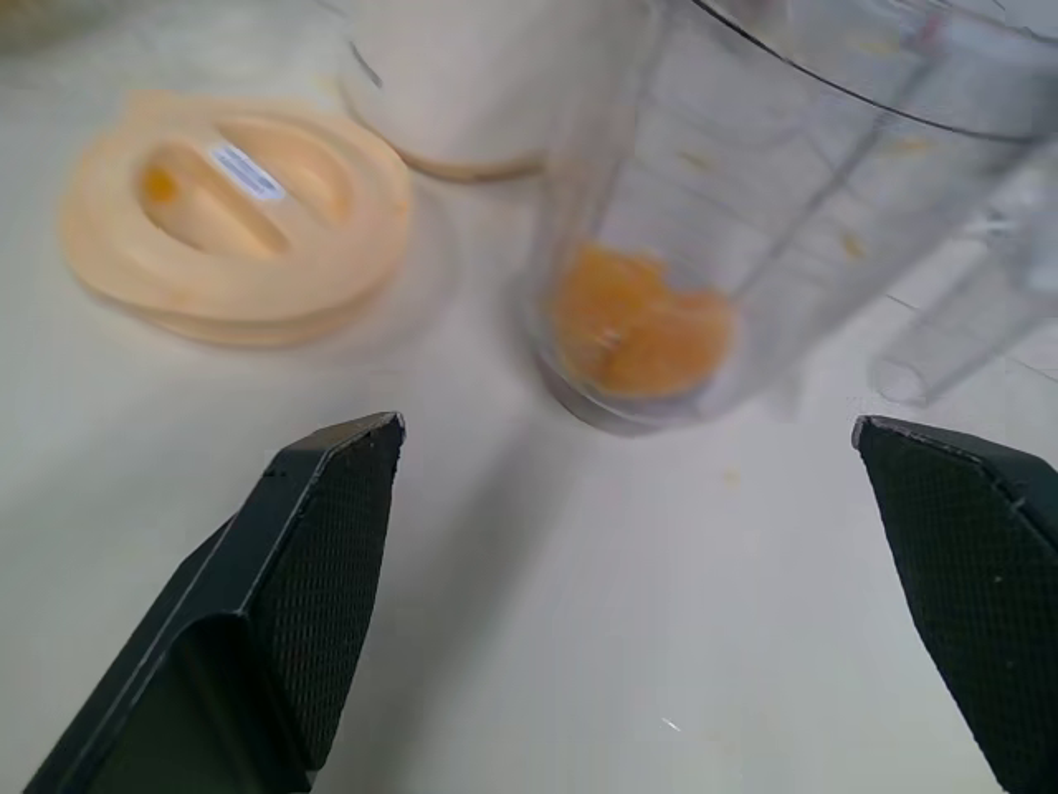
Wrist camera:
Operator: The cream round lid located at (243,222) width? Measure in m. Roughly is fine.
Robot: 0.13 m
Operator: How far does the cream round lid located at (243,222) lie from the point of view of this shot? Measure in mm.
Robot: 253 mm
